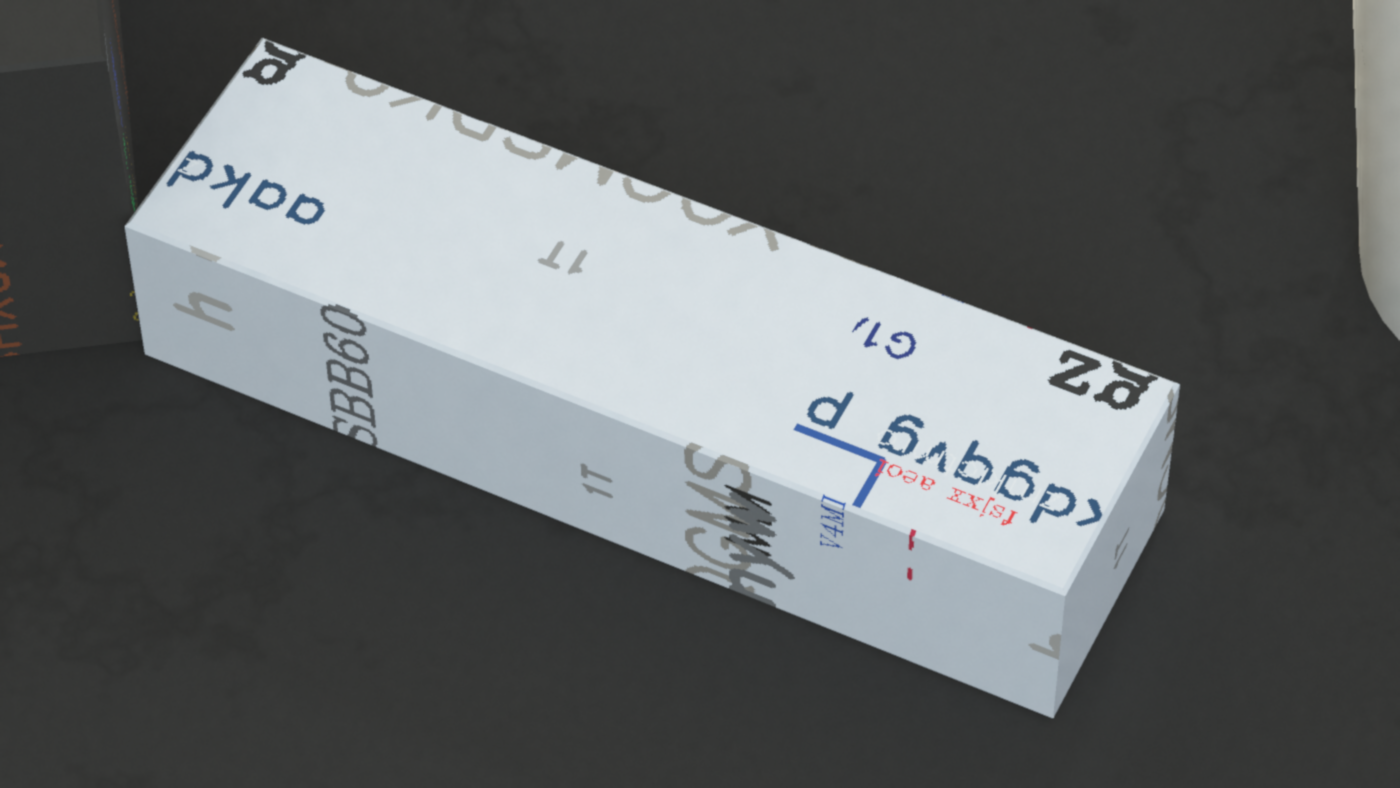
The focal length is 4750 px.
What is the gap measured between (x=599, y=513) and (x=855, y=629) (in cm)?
4.9

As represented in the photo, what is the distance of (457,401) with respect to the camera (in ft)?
2.652

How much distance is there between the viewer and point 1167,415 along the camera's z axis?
79.4cm

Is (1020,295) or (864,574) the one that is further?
(1020,295)

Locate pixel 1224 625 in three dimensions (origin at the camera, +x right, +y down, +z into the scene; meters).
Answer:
(0.089, 0.039, 0.809)

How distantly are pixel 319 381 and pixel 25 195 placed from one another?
6.0 cm

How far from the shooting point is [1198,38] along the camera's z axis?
35.01 inches

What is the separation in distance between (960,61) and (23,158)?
0.184 metres

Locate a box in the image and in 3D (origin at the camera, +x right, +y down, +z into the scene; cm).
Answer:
[656, 372], at (-0.7, -0.4, 79.5)

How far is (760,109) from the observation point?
0.879 meters

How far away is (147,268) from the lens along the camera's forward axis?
822mm

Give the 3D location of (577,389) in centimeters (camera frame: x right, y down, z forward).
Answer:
(-2.0, -0.1, 79.3)

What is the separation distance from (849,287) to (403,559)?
0.090 meters

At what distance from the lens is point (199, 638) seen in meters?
0.808

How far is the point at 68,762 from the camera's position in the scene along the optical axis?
79.3 centimetres

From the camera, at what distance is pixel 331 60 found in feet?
2.910
